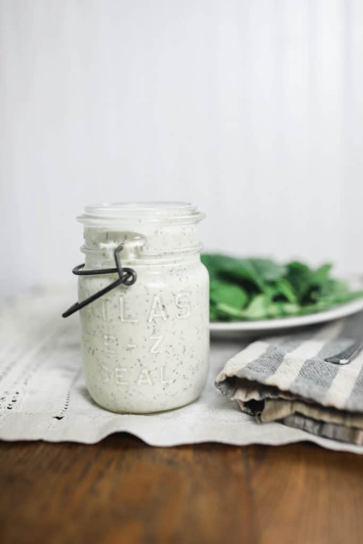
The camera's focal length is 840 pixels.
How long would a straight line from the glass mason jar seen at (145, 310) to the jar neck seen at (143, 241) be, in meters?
0.04 m
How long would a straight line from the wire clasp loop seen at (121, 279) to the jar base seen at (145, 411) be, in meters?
0.09 m
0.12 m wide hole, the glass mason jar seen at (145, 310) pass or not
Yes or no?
yes
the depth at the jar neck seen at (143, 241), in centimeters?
51 cm
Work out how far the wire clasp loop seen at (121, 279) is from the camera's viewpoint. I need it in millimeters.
500 mm
